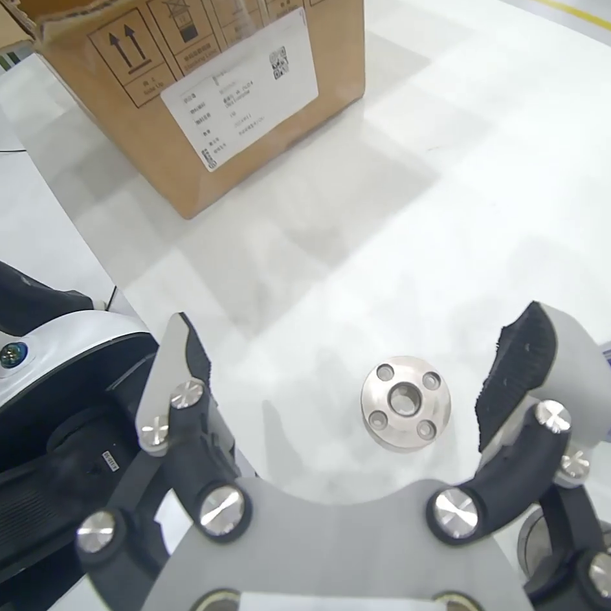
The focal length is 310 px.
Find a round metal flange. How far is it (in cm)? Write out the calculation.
Location: (406, 402)
Edge pixels: (383, 361), (425, 445)
Apparent span = √((425 − 383)² + (445 − 361)²) = 94 px
Real span ≈ 6.0 cm
Distance = focal length × real span ÷ apparent span = 310 × 6.0 ÷ 94 = 19.8 cm
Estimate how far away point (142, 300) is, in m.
0.27
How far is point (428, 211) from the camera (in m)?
0.27
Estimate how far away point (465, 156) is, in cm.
28.9
